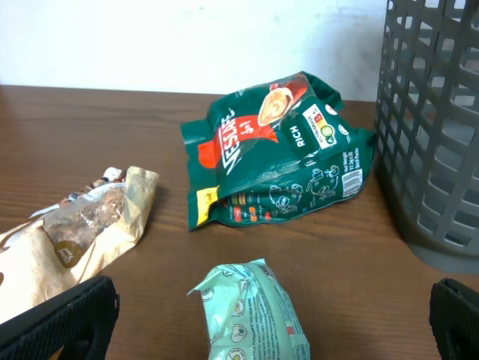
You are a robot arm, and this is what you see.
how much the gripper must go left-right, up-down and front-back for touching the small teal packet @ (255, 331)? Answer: 1.0 centimeters to the left, 10.1 centimeters down and 6.9 centimeters forward from the fingertips.
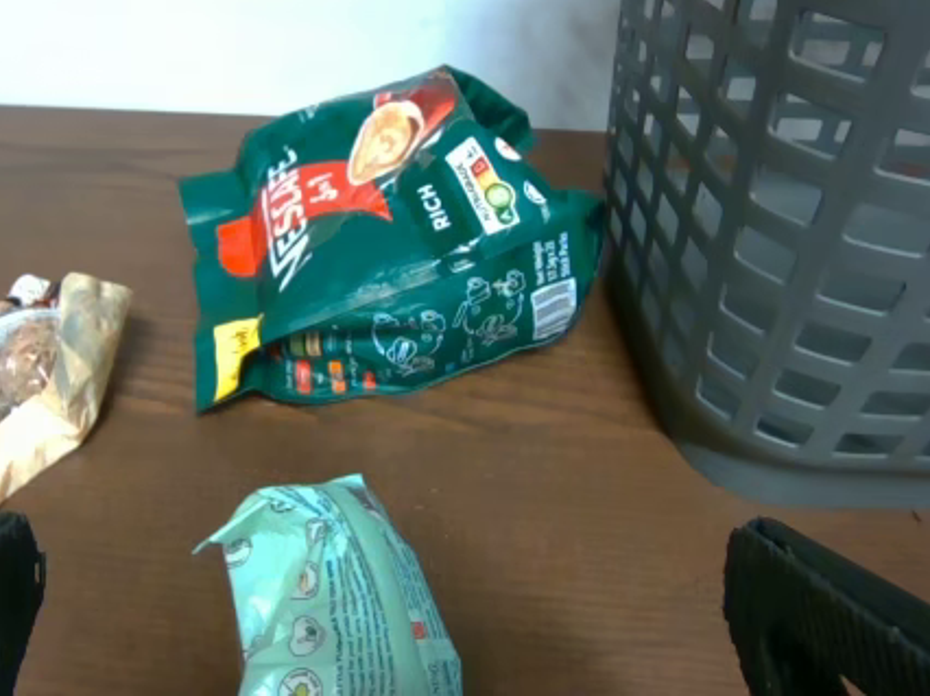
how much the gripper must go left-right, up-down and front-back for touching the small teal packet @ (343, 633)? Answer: 1.0 centimeters to the left, 10.1 centimeters down and 6.9 centimeters forward from the fingertips.
